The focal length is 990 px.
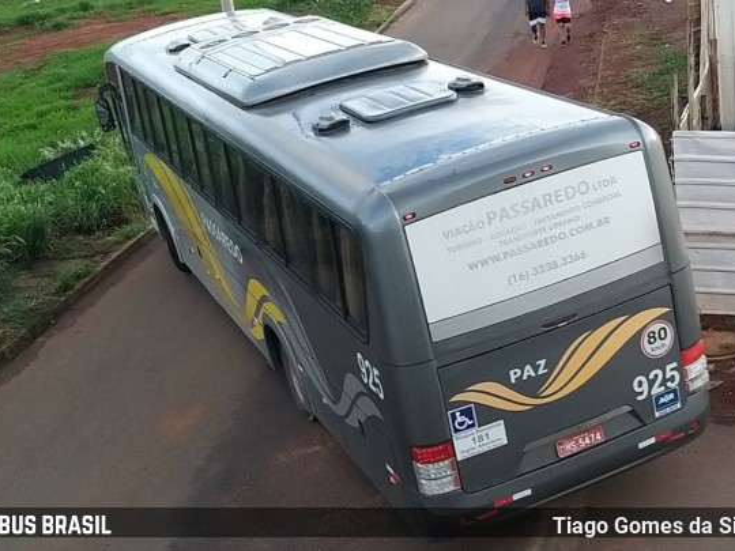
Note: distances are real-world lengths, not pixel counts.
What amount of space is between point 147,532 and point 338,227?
3292 millimetres

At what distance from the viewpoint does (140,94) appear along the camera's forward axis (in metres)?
11.8

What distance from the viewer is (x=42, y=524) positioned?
8387 mm

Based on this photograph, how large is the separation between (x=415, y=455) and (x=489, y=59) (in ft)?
51.0

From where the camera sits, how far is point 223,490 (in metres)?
8.34

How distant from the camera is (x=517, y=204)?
237 inches

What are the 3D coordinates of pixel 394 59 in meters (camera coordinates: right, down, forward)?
(0.23, -1.91, 8.71)

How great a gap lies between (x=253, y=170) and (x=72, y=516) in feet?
11.0

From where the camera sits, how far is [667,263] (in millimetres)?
6423

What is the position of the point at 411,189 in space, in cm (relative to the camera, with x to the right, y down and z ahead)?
(26, -51, 590)

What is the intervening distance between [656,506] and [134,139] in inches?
336

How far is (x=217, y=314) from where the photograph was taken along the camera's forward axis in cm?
1180

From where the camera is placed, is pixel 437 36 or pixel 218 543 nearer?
pixel 218 543

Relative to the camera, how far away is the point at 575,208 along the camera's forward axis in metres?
6.15

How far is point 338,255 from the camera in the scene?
21.4ft

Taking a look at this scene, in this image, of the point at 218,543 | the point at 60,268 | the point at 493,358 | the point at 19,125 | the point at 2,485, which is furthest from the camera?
the point at 19,125

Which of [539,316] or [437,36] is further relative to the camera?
[437,36]

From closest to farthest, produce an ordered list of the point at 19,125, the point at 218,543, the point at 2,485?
the point at 218,543, the point at 2,485, the point at 19,125

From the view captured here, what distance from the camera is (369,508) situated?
25.2 feet

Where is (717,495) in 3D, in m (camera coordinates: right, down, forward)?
(2.50, 1.58, 7.11)

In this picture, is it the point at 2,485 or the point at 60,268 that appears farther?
the point at 60,268

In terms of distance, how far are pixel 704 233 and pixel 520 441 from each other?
3865 mm

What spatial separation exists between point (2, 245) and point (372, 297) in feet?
29.2
